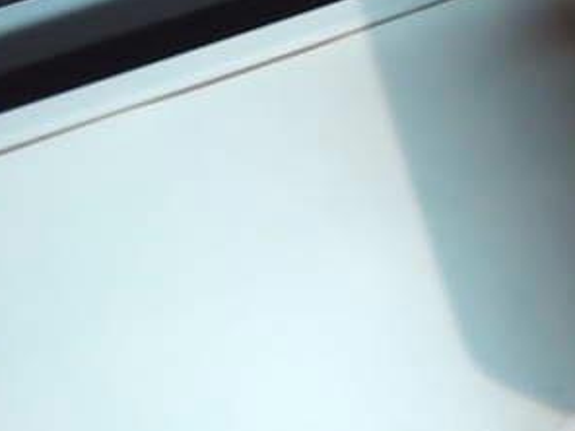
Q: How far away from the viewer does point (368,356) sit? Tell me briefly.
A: Point (368,356) lies at roughly 19.8 centimeters from the camera.
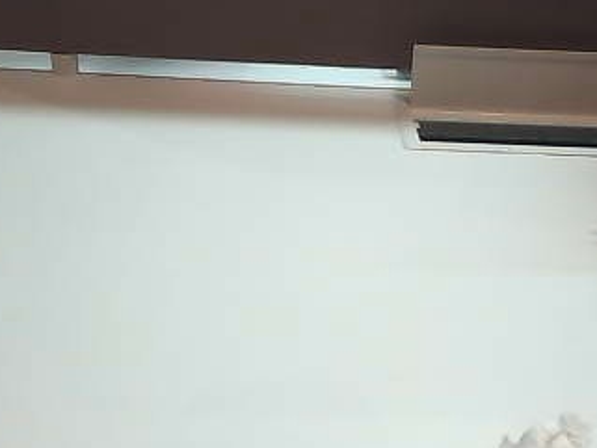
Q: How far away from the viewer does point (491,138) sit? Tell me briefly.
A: Point (491,138) lies at roughly 69.8 centimeters from the camera.
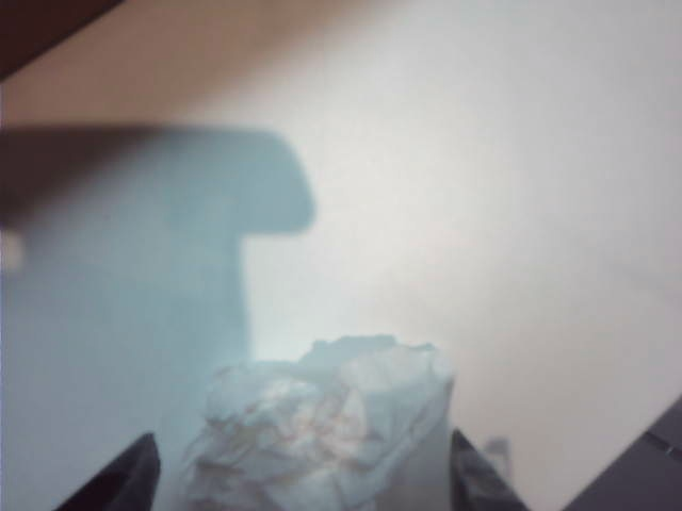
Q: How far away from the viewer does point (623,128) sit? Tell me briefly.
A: Point (623,128) lies at roughly 14.1 centimeters from the camera.
